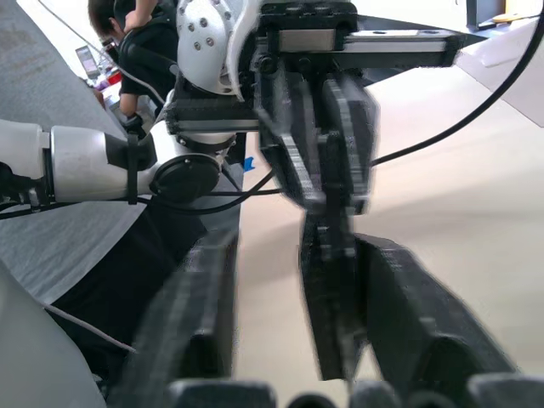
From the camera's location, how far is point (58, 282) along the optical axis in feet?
1.921

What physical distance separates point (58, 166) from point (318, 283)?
0.844 feet

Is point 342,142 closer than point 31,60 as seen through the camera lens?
Yes

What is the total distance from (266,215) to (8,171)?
291 millimetres

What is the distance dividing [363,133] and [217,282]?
0.191 ft

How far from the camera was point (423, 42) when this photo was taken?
0.126m

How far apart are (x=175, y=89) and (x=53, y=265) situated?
1.648 ft

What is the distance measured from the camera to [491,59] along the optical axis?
52.5 cm

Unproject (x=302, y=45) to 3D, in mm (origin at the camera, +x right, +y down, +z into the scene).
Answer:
(10, -56, 117)

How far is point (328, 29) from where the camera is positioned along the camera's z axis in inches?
4.53

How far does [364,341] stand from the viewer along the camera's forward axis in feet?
0.301

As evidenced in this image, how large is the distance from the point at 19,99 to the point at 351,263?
2.170ft

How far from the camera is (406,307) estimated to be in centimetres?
6.4

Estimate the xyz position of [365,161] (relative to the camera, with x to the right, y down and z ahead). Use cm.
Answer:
(2.5, -1.1, 9.0)

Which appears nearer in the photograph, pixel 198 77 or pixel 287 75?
pixel 287 75

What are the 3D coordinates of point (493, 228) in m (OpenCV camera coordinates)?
(0.206, 0.024, 0.305)

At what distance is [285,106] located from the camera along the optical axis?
102 mm

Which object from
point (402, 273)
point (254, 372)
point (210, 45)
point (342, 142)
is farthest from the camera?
point (254, 372)

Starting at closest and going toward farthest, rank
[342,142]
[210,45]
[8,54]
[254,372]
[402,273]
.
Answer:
[402,273] → [342,142] → [210,45] → [254,372] → [8,54]

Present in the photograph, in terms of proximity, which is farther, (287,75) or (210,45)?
(210,45)

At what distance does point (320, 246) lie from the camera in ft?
0.291

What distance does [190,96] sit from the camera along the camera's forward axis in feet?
0.767
